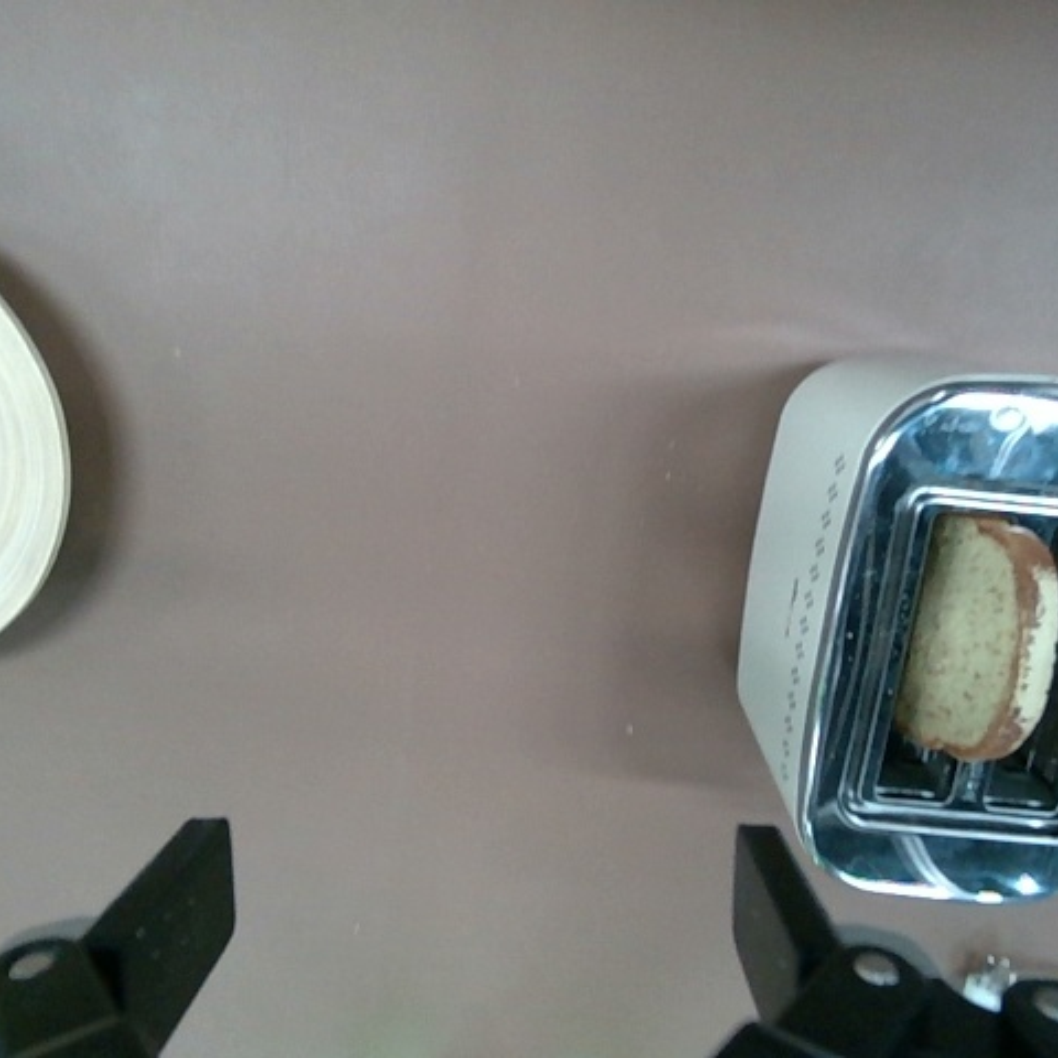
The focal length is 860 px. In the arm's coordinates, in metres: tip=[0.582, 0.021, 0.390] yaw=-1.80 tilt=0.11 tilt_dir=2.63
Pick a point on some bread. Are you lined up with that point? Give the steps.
Bread: pixel (979, 660)
Going straight down, the gripper lands at: (543, 490)
Gap right in the image ≈ 0.190 m
Gap up in the image ≈ -0.041 m
Image right, in the arm's axes = (cos(yaw), sin(yaw)) = (cos(-1.80), sin(-1.80)) = (-0.227, -0.974)
Image up, in the arm's axes = (-sin(yaw), cos(yaw)) = (0.974, -0.227)
Move = gap right * image right + gap up * image up = 0.190 * (-0.227, -0.974) + (-0.041) * (0.974, -0.227) = (-0.083, -0.176) m
New position = tip + move = (0.582, 0.021) + (-0.083, -0.176) = (0.499, -0.155) m
Length of the move = sqrt((-0.083)^2 + (-0.176)^2) = 0.195 m
Lined up (within 0.02 m)? 0.195 >= 0.02, so no
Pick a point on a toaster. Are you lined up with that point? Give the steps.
Toaster: pixel (891, 441)
Going straight down, the gripper lands at: (543, 490)
Gap right in the image ≈ 0.151 m
Gap up in the image ≈ 0.051 m
Image right, in the arm's axes = (cos(yaw), sin(yaw)) = (cos(-1.80), sin(-1.80)) = (-0.227, -0.974)
Image up, in the arm's axes = (-sin(yaw), cos(yaw)) = (0.974, -0.227)
Move = gap right * image right + gap up * image up = 0.151 * (-0.227, -0.974) + 0.051 * (0.974, -0.227) = (0.015, -0.159) m
New position = tip + move = (0.582, 0.021) + (0.015, -0.159) = (0.597, -0.138) m
Length of the move = sqrt(0.015^2 + (-0.159)^2) = 0.160 m
Lined up (within 0.02 m)? 0.160 >= 0.02, so no
